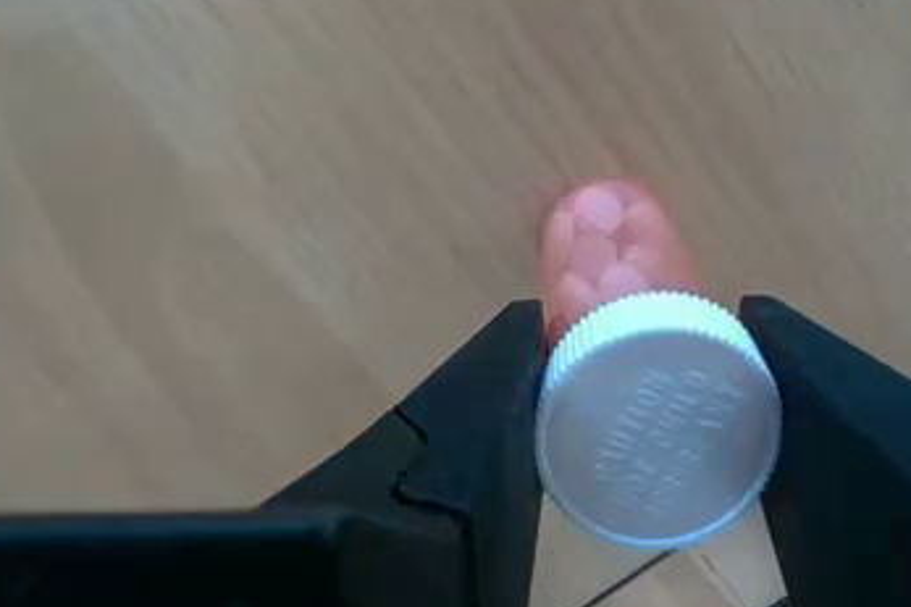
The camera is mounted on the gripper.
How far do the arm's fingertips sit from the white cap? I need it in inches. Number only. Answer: 0.9
